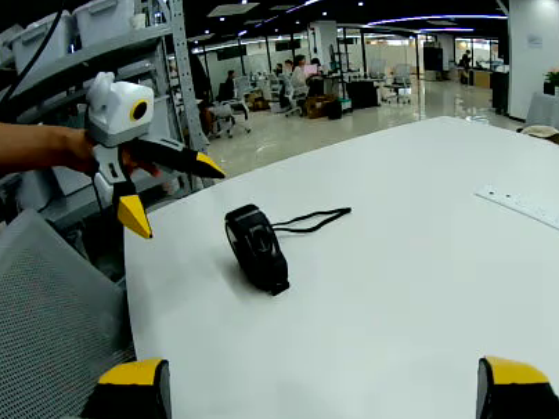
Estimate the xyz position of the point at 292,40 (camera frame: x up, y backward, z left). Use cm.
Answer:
(392.3, -599.1, -16.3)

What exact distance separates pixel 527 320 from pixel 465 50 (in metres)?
7.35

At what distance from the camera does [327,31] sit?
19.040 ft

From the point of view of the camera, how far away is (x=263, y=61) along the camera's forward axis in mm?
6241

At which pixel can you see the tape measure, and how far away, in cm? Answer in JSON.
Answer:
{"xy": [255, 246], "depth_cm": 32.1}

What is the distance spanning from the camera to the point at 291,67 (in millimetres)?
5841

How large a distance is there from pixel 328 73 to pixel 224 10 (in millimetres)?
2528

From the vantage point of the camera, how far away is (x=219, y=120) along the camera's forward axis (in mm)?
4937

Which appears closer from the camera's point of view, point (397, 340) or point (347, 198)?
point (397, 340)

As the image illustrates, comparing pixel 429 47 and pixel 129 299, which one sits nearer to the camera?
pixel 129 299

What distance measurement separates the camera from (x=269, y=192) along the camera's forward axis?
0.59 m

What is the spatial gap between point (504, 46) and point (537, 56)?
1.10 meters

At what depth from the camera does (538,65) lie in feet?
10.56

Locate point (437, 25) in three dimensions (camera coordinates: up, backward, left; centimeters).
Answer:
(444.7, -512.1, -347.3)

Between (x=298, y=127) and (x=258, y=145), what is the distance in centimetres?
90.5

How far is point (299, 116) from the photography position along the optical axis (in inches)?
207.65

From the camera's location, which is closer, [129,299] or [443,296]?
[443,296]

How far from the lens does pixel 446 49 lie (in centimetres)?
533.1
